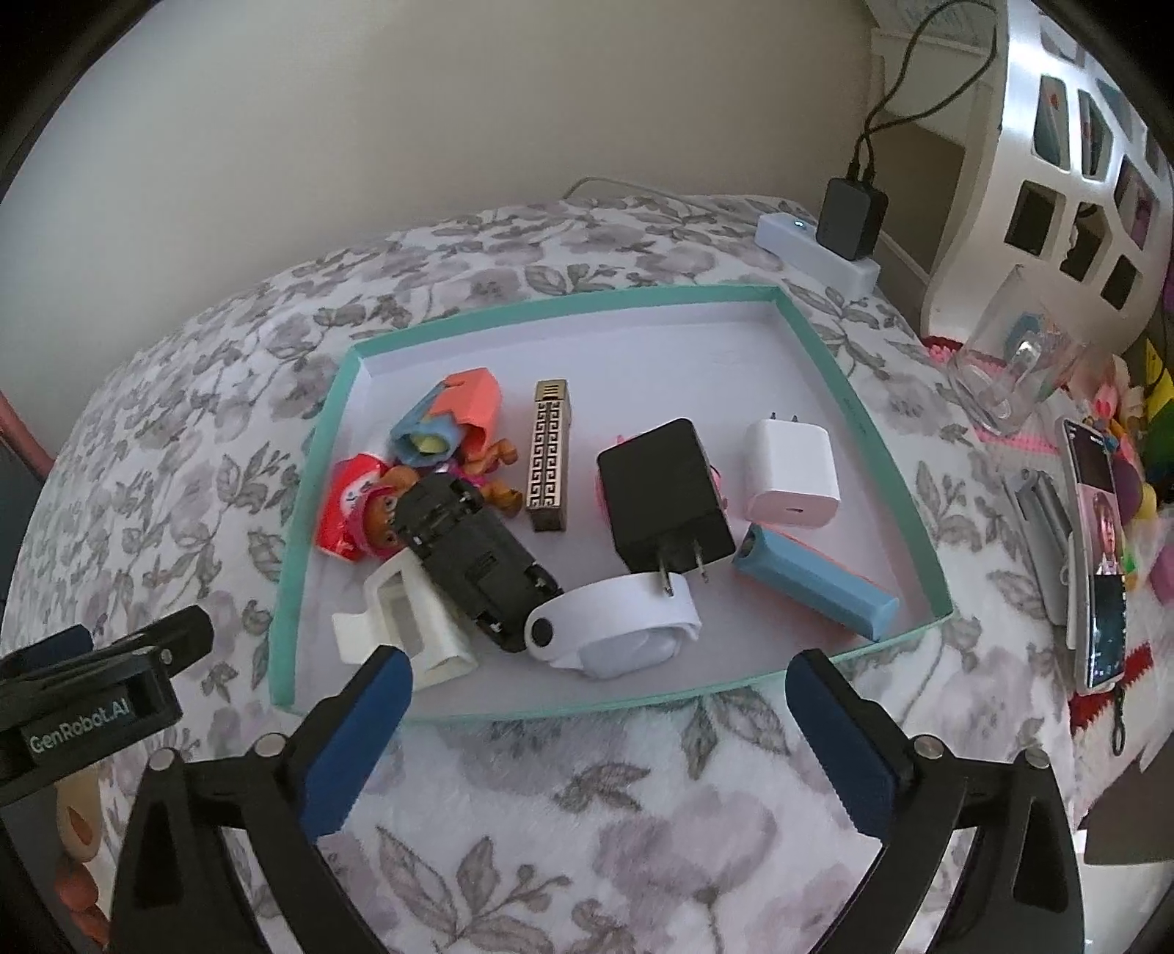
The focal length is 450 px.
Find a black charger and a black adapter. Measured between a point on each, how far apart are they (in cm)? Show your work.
Black charger: pixel (665, 498), depth ≈ 15.2 cm
Black adapter: pixel (852, 213), depth ≈ 25.2 cm
Offset across the image ≈ 29.2 cm
Depth offset = 25.2 - 15.2 = 10.0 cm
Distance = √(offset across the image² + depth offset²) = √(29.2² + 10.0²) = 30.9 cm
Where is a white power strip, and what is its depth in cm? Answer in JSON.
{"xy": [815, 254], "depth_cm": 30.5}
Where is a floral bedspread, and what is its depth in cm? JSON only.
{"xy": [587, 844], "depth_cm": 14.0}
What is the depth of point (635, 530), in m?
0.149
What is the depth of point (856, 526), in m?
0.198
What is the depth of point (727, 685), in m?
0.143
